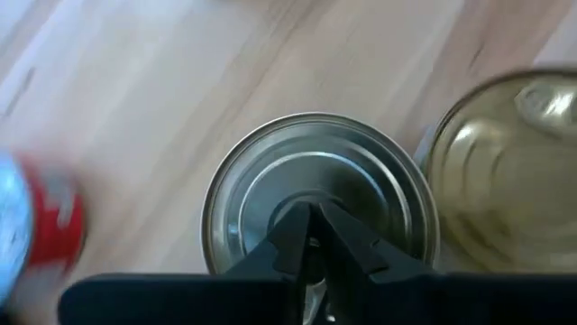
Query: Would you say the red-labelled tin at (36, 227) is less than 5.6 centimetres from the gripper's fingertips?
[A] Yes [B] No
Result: [B] No
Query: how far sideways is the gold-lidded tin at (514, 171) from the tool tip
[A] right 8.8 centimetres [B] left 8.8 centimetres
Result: [A] right 8.8 centimetres
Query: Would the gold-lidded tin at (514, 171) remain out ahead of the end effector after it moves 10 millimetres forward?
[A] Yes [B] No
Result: [A] Yes
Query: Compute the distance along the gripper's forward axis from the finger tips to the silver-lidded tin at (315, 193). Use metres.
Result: 0.014 metres
